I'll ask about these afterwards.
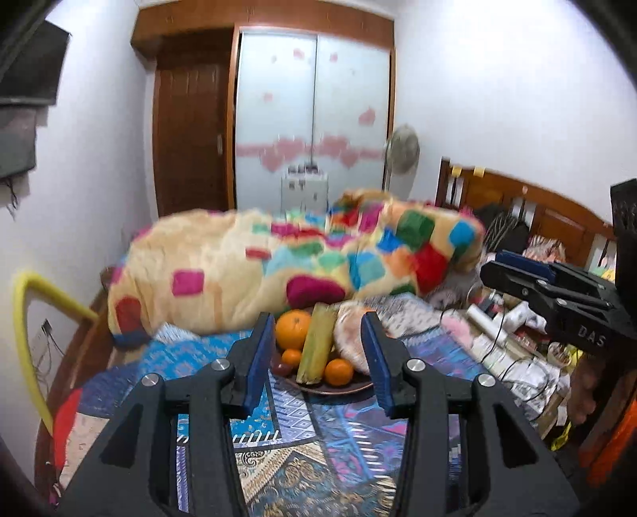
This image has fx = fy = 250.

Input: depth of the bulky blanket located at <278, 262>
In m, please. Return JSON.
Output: {"estimate_m": 0.647}
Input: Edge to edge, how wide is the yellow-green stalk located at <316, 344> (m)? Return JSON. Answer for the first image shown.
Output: {"estimate_m": 0.037}
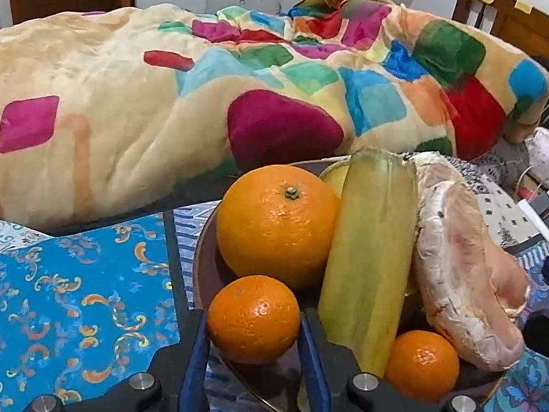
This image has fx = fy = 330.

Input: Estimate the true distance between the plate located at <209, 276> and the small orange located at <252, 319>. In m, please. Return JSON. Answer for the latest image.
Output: {"estimate_m": 0.067}
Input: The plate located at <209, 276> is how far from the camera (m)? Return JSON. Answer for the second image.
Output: {"estimate_m": 0.167}
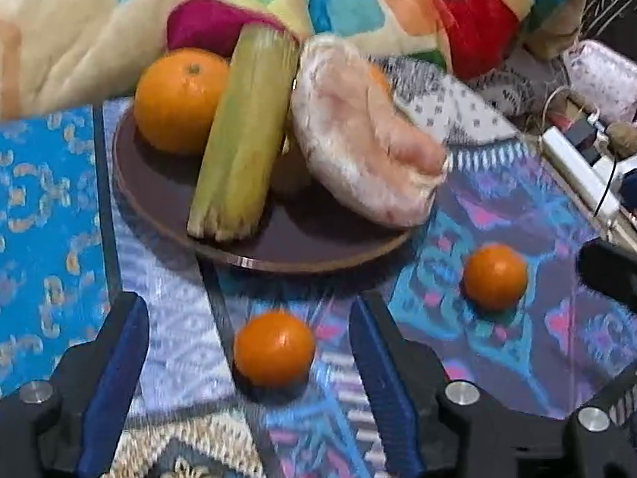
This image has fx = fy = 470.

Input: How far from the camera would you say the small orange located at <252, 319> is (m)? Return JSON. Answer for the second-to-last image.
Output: {"estimate_m": 0.104}
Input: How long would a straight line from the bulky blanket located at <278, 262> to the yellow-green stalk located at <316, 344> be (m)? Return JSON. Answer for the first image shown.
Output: {"estimate_m": 0.372}
